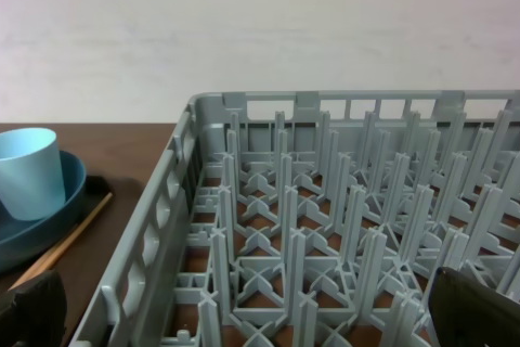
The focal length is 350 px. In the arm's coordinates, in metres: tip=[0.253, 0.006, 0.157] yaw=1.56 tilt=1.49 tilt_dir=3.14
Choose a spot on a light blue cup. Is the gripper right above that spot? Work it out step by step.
Light blue cup: pixel (5, 166)
Spot straight below the gripper: below the picture
Error right in the picture ≈ -0.236 m
Error up in the picture ≈ 0.221 m
Picture right, in the arm's axes = (cos(yaw), sin(yaw)) = (cos(1.56), sin(1.56)) = (0.011, 1.000)
Picture up, in the arm's axes = (-sin(yaw), cos(yaw)) = (-1.000, 0.011)
Move = error right · picture right + error up · picture up = -0.236 · (0.011, 1.000) + 0.221 · (-1.000, 0.011) = (-0.224, -0.234) m
Target = tip + move = (0.253, 0.006) + (-0.224, -0.234) = (0.029, -0.228) m
Distance to move = √((-0.224)² + (-0.234)²) = 0.324 m
Lined up (within 0.02 m)? 0.324 ≥ 0.02, so no
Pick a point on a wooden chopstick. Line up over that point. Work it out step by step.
Wooden chopstick: pixel (49, 258)
Spot straight below the gripper: below the picture
Error right in the picture ≈ -0.198 m
Error up in the picture ≈ 0.179 m
Picture right, in the arm's axes = (cos(yaw), sin(yaw)) = (cos(1.56), sin(1.56)) = (0.011, 1.000)
Picture up, in the arm's axes = (-sin(yaw), cos(yaw)) = (-1.000, 0.011)
Move = error right · picture right + error up · picture up = -0.198 · (0.011, 1.000) + 0.179 · (-1.000, 0.011) = (-0.181, -0.196) m
Target = tip + move = (0.253, 0.006) + (-0.181, -0.196) = (0.072, -0.190) m
Distance to move = √((-0.181)² + (-0.196)²) = 0.267 m
Lined up already (within 0.02 m)? 0.267 ≥ 0.02, so no
